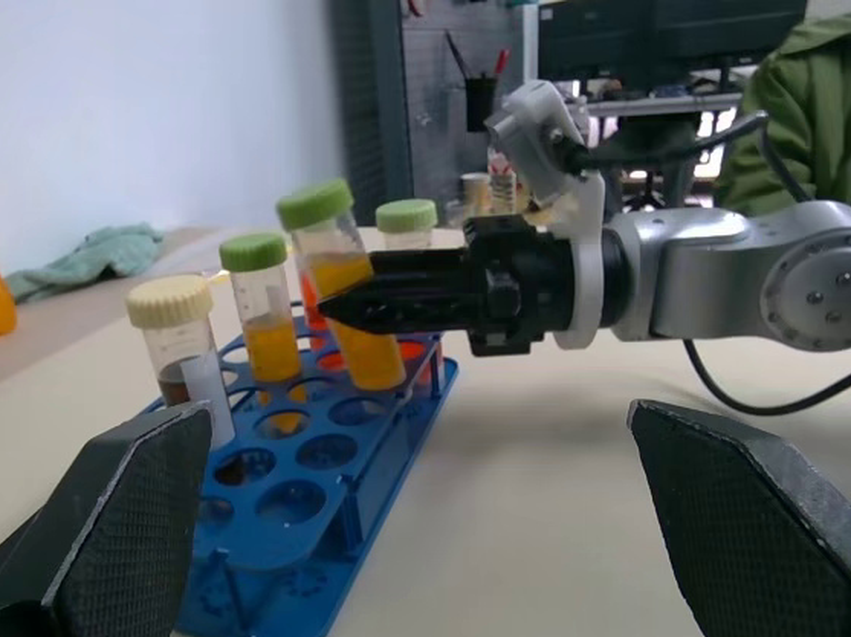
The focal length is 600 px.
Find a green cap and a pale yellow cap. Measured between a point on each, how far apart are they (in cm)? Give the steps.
Green cap: at (315, 205), depth: about 34.5 cm
Pale yellow cap: at (173, 301), depth: about 24.3 cm
Gap in the image plane: about 8.2 cm
Depth gap = 34.5 - 24.3 = 10.2 cm
Total distance = sqrt(gap in the image plane^2 + depth gap^2) = sqrt(8.2^2 + 10.2^2) = 13.1 cm
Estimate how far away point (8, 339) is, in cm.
57.1
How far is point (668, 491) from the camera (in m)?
0.09
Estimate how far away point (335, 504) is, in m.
0.23
